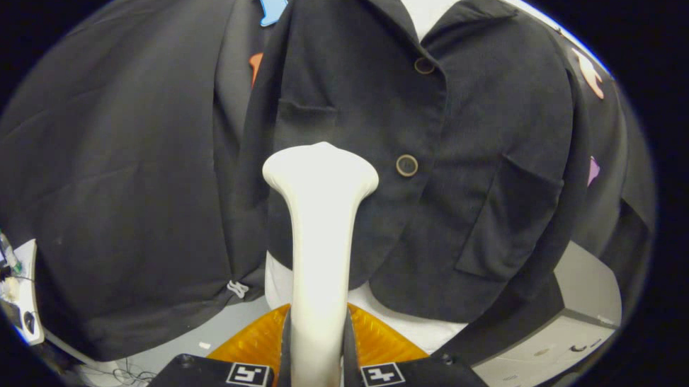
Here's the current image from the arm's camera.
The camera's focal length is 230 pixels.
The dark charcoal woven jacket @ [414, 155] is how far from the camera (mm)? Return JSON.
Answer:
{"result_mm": 213}
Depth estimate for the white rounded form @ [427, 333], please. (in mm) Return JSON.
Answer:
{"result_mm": 252}
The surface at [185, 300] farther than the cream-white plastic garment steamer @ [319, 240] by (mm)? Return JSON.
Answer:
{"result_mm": 767}
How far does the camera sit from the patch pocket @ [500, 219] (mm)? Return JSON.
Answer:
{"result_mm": 198}
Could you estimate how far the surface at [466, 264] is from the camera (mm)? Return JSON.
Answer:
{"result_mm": 217}
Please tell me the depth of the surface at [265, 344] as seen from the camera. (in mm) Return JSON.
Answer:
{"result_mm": 79}
